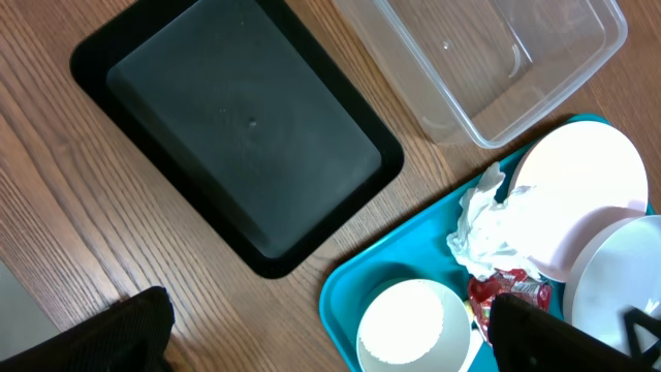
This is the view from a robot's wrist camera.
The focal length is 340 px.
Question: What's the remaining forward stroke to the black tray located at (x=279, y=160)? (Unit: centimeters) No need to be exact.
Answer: 26 centimeters.

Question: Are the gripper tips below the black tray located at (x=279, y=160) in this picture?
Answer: Yes.

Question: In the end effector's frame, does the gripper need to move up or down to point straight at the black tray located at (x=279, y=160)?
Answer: You'd move down.

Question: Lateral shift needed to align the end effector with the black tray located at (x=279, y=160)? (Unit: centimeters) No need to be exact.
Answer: Close to 5 centimeters left.

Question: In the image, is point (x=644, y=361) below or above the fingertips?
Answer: In the image, point (x=644, y=361) is below the fingertips.

